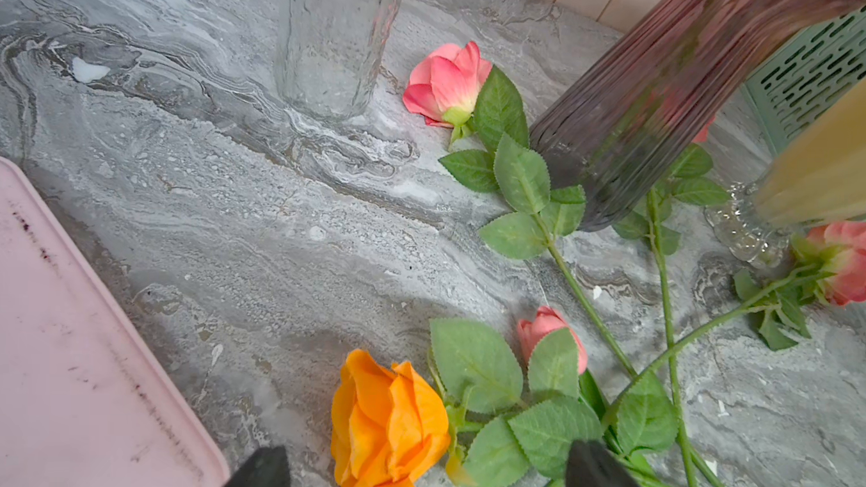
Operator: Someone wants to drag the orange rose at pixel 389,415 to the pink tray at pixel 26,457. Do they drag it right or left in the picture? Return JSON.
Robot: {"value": "left"}
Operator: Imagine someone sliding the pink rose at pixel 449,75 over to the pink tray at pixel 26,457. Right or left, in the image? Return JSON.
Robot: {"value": "left"}
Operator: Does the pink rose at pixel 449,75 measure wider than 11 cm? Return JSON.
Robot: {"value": false}
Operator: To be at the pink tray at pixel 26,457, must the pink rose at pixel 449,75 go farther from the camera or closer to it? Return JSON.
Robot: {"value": "closer"}
